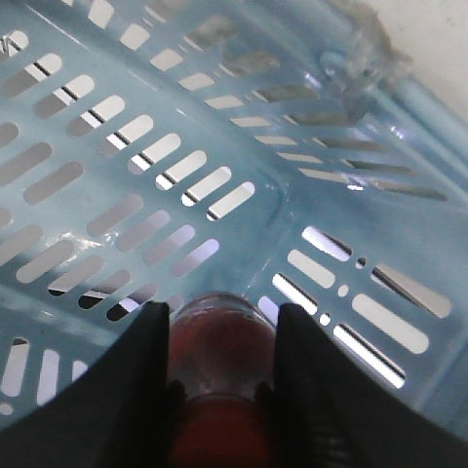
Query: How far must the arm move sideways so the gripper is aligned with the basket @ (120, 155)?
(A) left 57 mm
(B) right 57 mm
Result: A
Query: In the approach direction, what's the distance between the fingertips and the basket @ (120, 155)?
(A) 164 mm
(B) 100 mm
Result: A
